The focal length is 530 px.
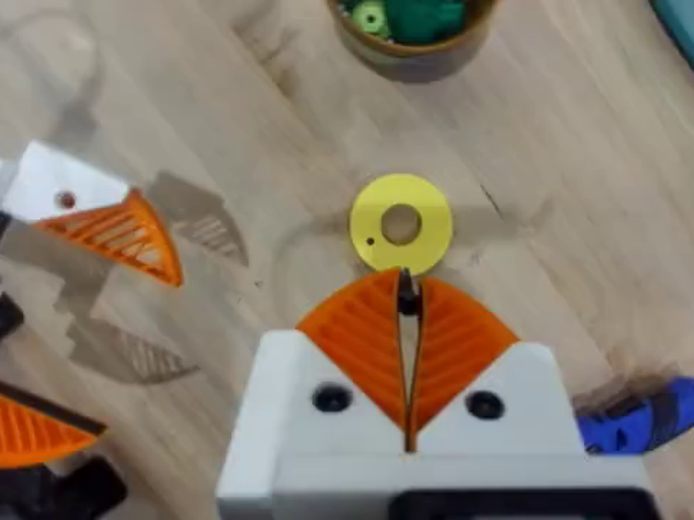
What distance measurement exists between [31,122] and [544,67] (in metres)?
0.43

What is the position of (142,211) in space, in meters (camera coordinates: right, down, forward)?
(-0.110, -0.026, 0.296)

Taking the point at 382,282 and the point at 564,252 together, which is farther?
the point at 564,252

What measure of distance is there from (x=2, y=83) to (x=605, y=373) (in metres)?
0.58

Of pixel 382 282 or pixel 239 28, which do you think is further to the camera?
pixel 239 28

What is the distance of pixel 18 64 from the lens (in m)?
0.44

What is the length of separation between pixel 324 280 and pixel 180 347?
13.5 centimetres

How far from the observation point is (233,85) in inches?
17.61

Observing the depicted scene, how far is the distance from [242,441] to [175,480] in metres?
0.42

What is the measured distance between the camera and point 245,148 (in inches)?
17.84

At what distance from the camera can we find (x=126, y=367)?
470 mm

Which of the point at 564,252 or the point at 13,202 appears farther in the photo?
the point at 564,252

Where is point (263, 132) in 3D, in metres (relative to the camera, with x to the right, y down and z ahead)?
(-0.069, -0.108, 0.453)

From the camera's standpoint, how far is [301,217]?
463 millimetres

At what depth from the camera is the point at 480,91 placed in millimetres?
456

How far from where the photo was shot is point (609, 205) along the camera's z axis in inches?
18.69

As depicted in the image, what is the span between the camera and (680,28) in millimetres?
431

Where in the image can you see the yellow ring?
(401, 224)
